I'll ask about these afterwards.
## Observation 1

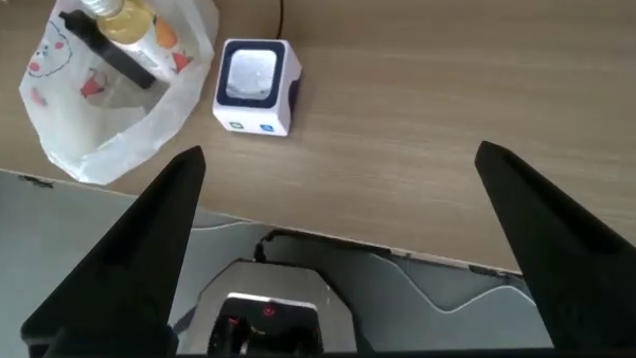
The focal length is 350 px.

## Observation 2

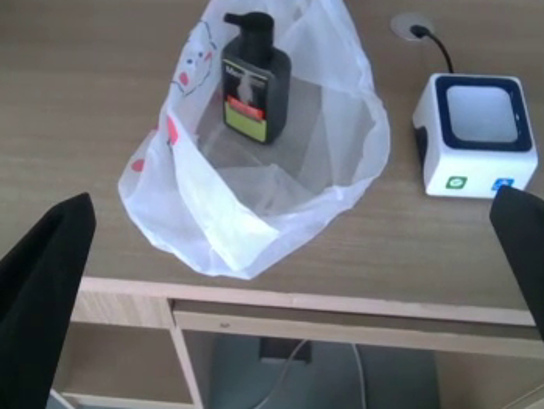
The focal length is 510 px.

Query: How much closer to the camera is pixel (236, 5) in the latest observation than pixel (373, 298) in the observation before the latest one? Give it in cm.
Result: 62.3
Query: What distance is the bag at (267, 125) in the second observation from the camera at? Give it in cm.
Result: 52.7
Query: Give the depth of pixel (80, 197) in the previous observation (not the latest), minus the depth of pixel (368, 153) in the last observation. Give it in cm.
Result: 91.7
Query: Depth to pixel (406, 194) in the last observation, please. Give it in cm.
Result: 52.6
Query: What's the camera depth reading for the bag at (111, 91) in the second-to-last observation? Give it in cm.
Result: 56.7
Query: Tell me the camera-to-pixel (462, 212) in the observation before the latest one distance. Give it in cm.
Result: 41.0
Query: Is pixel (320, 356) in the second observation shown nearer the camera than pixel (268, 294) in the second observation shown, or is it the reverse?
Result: pixel (268, 294) in the second observation shown
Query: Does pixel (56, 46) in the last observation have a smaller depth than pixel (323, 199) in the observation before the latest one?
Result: No
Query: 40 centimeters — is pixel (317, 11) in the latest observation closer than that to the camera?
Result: No
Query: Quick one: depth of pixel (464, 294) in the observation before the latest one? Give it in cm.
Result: 107.2
